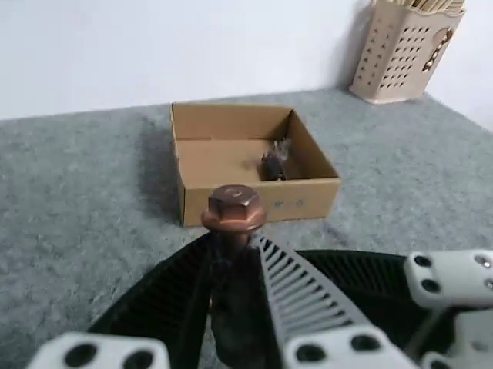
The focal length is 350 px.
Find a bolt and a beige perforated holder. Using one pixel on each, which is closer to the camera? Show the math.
Bolt: pixel (233, 210), depth ≈ 10.6 cm
Beige perforated holder: pixel (404, 50), depth ≈ 55.4 cm
Comparison: 10.6 < 55.4
Closer to the camera: bolt
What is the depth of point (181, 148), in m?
0.419
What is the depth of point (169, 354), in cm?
7.7
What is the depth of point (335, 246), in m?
0.334
